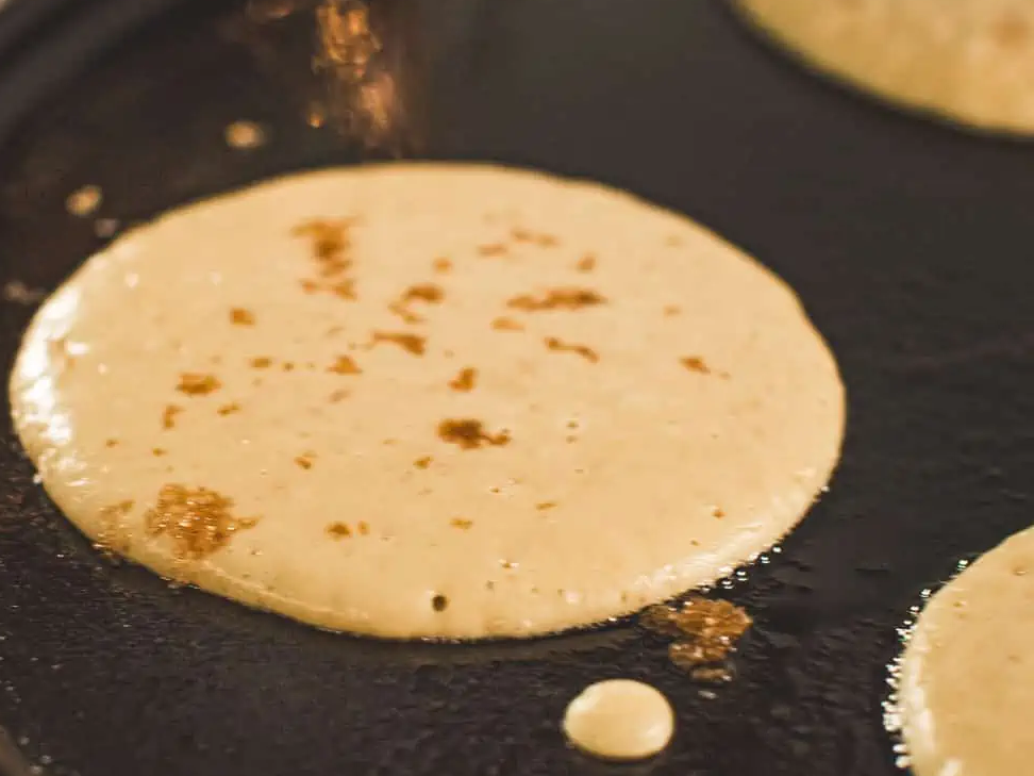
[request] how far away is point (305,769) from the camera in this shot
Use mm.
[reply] Approx. 356 mm.
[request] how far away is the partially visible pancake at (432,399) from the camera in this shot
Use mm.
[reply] Approx. 395 mm.
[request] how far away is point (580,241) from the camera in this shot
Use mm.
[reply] Approx. 422 mm.
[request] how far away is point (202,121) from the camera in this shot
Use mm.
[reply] Approx. 451 mm.
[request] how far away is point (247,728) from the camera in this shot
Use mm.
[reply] Approx. 360 mm.
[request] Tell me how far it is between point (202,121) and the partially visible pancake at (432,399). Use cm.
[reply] Approx. 7.7 cm.
